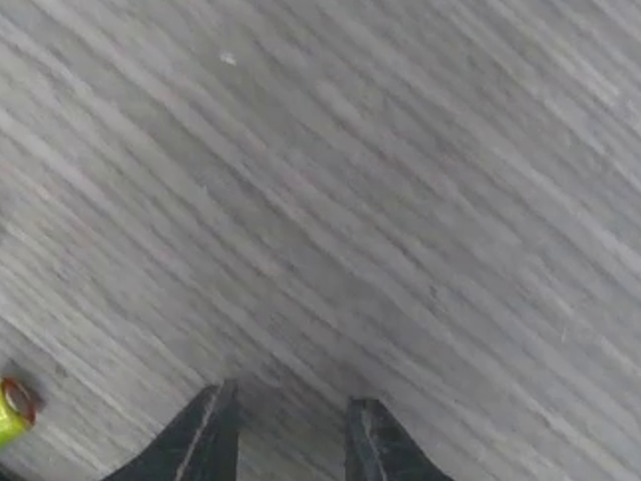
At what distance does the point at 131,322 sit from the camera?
0.149 meters

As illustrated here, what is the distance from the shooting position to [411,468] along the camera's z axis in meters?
0.103

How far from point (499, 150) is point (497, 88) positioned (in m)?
0.010

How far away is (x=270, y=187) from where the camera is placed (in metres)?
0.148

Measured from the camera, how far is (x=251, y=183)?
148mm

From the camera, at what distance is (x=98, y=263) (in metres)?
0.148

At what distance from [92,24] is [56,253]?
0.127 ft

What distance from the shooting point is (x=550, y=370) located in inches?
5.98

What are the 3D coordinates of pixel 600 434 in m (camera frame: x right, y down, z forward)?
(0.050, 0.035, 0.153)

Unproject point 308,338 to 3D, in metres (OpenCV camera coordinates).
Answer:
(-0.002, 0.017, 0.150)

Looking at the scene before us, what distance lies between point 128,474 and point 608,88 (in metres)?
0.101

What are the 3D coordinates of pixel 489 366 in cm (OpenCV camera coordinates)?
(3.0, 2.3, 15.2)

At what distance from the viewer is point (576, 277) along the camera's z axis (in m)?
0.151

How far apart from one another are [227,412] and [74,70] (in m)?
0.062

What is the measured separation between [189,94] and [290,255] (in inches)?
1.26

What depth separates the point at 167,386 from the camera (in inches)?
5.91

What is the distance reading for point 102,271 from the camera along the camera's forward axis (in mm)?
148

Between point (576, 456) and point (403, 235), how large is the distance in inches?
2.02
